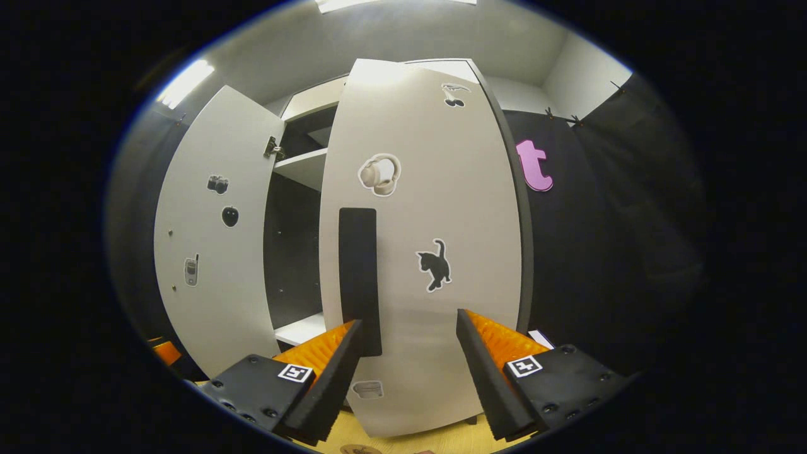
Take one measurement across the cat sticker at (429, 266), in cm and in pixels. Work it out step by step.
Actual size ≈ 3.5 cm
Opposite edges: (418, 269), (448, 261)
Size in pixels = √((448 - 418)² + (269 - 261)²) = 31 px
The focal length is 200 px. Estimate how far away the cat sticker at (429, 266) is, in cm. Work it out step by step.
Depth = focal length × actual size / size in pixels = 200 × 3.5 / 31 = 22.6 cm
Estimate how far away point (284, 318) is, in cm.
37.6
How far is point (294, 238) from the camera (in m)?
0.449
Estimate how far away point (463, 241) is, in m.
0.223
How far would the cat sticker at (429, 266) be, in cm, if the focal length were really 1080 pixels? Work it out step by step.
Depth = focal length × actual size / size in pixels = 1080 × 3.5 / 31 = 121.9 cm
